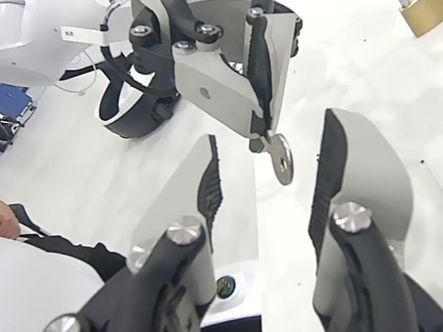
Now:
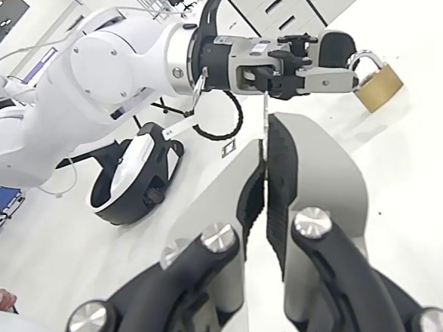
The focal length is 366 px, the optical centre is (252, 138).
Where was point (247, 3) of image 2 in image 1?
out of view
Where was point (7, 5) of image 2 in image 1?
out of view
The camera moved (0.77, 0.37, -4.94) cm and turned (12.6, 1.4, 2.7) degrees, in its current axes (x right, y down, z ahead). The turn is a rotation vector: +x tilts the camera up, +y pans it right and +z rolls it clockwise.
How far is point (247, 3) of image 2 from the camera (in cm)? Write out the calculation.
Same point in image 1: out of view, so can't triangulate
Depth by eye: about 164.4 cm
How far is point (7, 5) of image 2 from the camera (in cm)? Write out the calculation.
Same point in image 1: out of view, so can't triangulate
Depth by eye: about 495.7 cm
